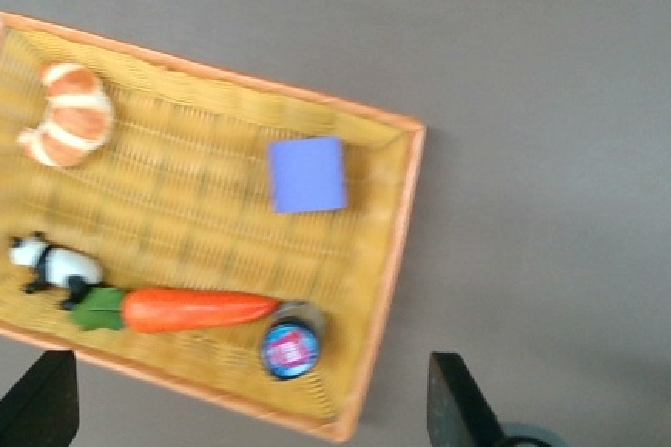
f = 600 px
Q: Need the left-right offset of the brown basket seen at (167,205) wrt the fingertips. Use mm.
A: left 109 millimeters
